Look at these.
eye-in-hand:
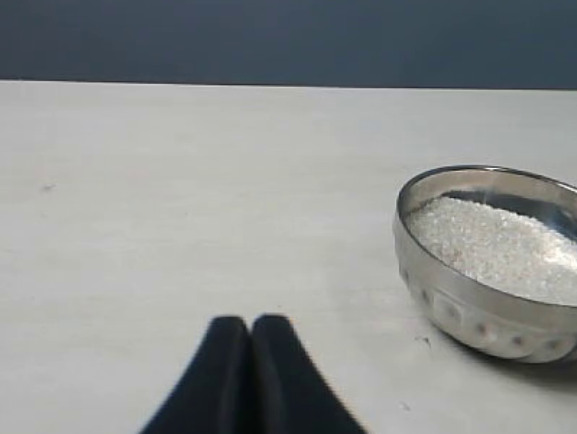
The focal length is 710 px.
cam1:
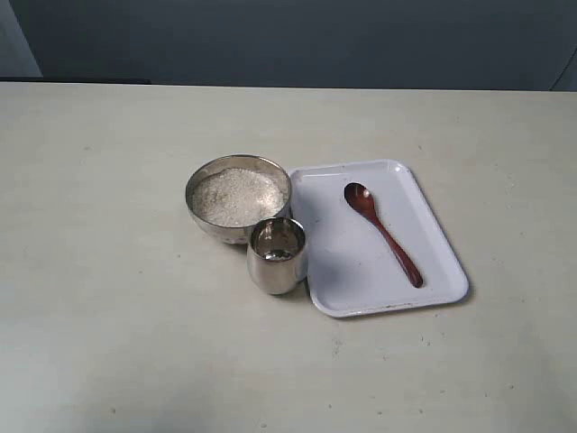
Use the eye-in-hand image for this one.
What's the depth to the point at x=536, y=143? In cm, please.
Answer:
68.5
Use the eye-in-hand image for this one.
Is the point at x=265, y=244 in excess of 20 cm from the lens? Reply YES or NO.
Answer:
YES
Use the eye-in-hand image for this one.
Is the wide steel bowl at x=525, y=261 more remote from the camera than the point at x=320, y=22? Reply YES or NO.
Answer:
NO
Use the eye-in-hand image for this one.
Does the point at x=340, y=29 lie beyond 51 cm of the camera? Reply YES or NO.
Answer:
YES
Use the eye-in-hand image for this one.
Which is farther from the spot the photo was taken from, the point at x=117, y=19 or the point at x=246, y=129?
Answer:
point at x=117, y=19
